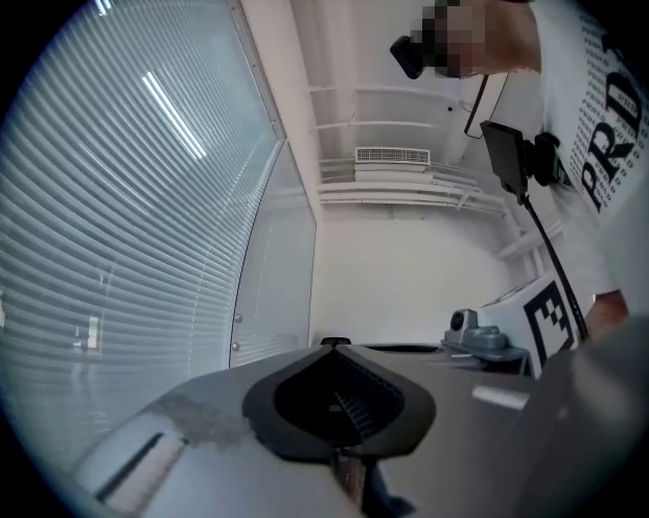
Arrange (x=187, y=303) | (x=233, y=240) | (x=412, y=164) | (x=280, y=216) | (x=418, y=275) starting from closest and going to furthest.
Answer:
(x=187, y=303)
(x=233, y=240)
(x=280, y=216)
(x=412, y=164)
(x=418, y=275)

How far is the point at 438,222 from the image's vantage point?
213.6 cm

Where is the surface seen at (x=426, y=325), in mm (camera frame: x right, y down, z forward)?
(1248, 810, 1631)

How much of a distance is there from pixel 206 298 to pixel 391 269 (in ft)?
6.32

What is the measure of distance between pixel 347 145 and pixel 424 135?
105.0 centimetres

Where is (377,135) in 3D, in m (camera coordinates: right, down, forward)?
(0.675, -1.601, 1.672)

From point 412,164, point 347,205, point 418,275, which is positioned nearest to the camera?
point 412,164

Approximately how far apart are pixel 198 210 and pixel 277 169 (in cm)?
66.8

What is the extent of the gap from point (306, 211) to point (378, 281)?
3.877 feet

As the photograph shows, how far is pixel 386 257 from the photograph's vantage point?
1976 millimetres

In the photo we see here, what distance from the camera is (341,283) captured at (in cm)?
187.4

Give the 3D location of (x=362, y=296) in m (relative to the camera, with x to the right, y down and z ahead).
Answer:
(0.447, 0.442, 1.815)

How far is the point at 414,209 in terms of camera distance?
225.4cm

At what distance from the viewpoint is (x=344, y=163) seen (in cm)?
193.6

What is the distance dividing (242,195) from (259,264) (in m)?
0.33

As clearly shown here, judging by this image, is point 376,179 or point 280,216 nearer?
point 280,216

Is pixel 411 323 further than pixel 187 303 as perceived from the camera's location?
Yes

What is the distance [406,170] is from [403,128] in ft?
1.85

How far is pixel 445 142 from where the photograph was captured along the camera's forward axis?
153.1cm

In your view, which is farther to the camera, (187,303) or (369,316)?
(369,316)

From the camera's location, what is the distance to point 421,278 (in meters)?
1.84

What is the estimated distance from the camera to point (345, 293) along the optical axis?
1829 millimetres

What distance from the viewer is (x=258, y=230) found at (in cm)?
73.0
